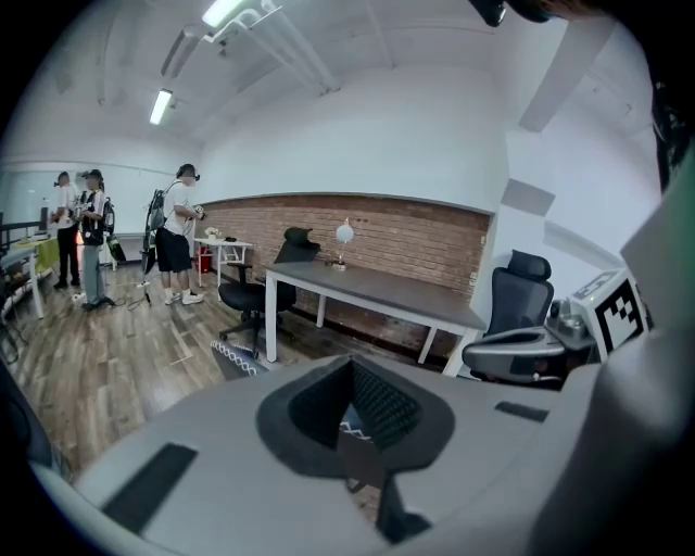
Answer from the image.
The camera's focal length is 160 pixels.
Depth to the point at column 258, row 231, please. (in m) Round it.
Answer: Around 2.03 meters.
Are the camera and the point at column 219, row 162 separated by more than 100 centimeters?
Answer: yes
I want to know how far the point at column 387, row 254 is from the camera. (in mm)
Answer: Around 1417 millimeters.
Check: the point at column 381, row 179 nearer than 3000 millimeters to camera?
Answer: yes
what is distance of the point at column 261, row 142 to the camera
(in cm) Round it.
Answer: 171 centimeters from the camera.
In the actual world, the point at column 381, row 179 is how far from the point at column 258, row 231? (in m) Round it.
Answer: ~1.71 meters
